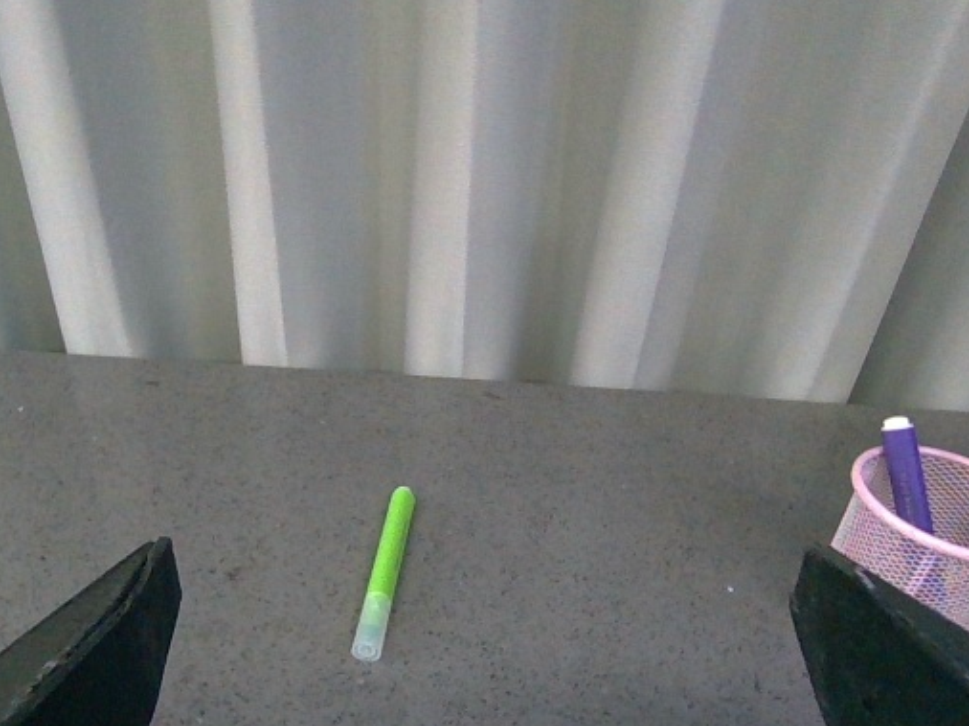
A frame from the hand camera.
What is the forward (approach-axis) distance from the jaw tips to the green marker?
[A] 9.2 in
[B] 4.6 in
[C] 1.1 in
[D] 2.3 in
Answer: A
The purple pen: how far in front of the fingers, along the direction the hand points?
[A] 22.2 in
[B] 10.3 in
Answer: B
Relative to the gripper's current aim, how far over and up or down is the green marker?
[A] right by 1.0 in / down by 9.1 in
[B] right by 1.0 in / up by 9.1 in
[C] left by 1.0 in / down by 9.1 in
[D] left by 1.0 in / up by 9.1 in
Answer: C
The purple pen, relative to the gripper: left side or right side?
[A] right
[B] left
Answer: A
